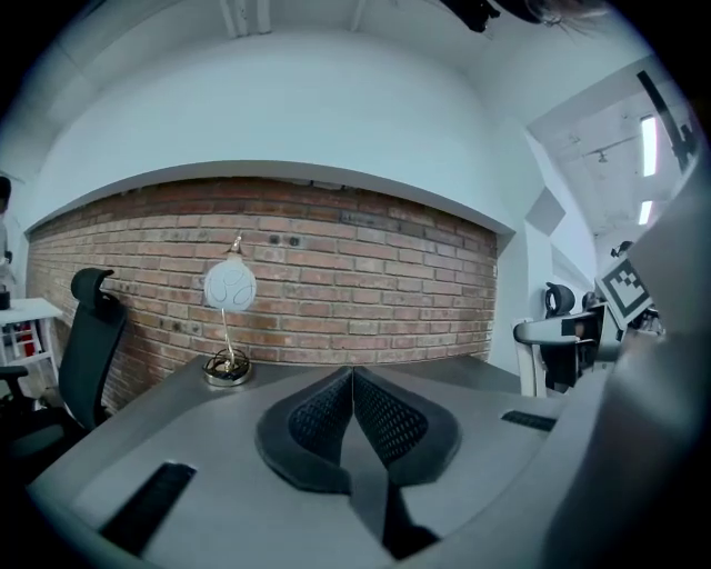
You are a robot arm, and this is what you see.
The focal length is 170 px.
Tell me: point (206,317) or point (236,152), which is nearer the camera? point (236,152)
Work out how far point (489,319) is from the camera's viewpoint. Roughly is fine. 78 centimeters
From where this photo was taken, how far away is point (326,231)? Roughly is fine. 59 centimeters
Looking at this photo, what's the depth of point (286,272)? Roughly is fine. 56 centimeters
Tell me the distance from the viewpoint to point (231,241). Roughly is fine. 52 centimeters
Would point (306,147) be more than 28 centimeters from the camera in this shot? yes
